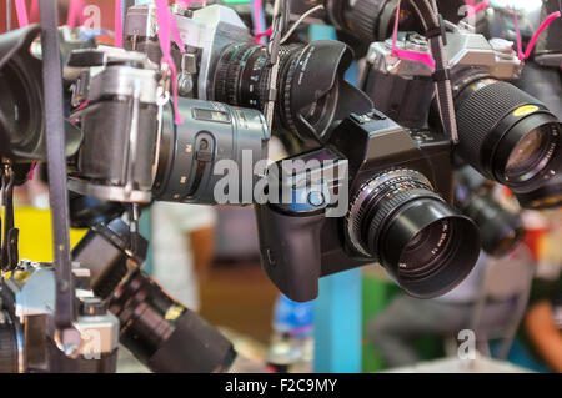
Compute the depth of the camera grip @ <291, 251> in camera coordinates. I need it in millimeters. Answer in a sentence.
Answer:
In camera coordinates, the camera grip @ <291, 251> has a depth of 730 mm.
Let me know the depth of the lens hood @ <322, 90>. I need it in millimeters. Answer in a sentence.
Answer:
The distance between the camera and the lens hood @ <322, 90> comes out to 747 mm.
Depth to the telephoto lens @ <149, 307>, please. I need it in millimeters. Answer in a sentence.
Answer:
Seen from the camera, the telephoto lens @ <149, 307> lies at a depth of 808 mm.
